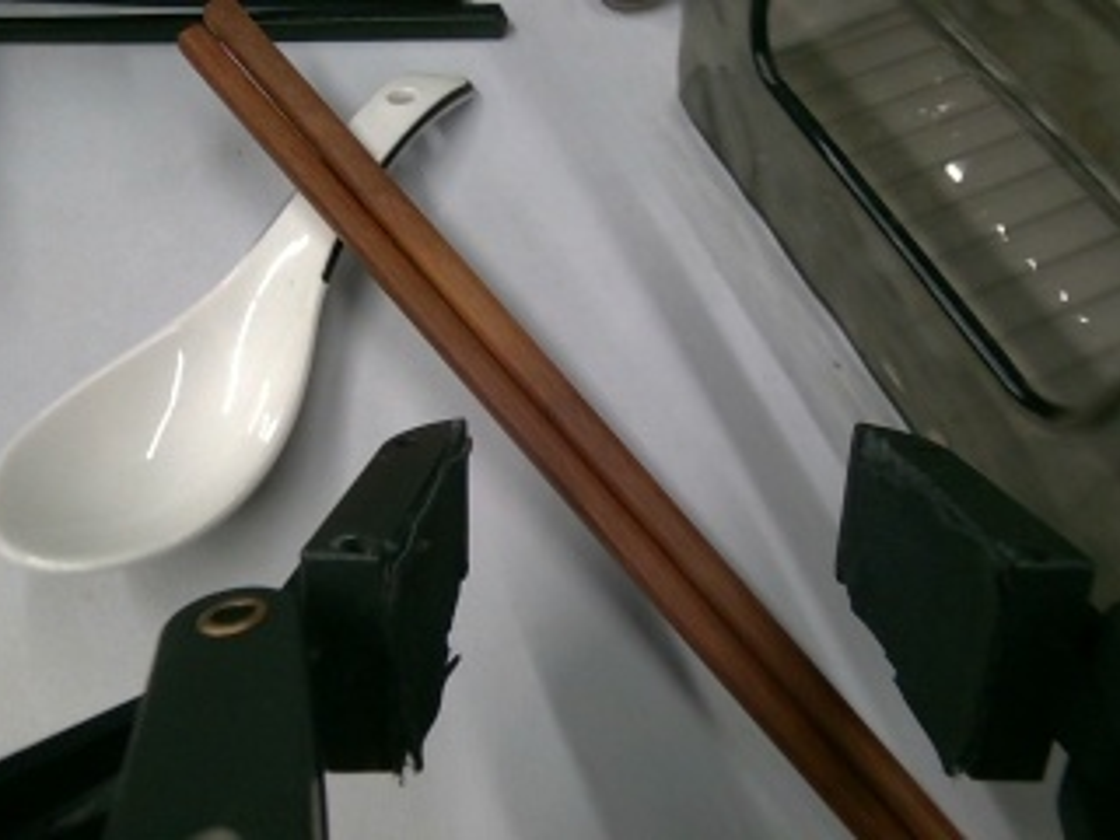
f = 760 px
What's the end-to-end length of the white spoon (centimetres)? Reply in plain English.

Physically, the white spoon is about 6cm in length.

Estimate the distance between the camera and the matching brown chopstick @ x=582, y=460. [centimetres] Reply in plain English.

The distance from the camera to the matching brown chopstick @ x=582, y=460 comes out to 12cm.

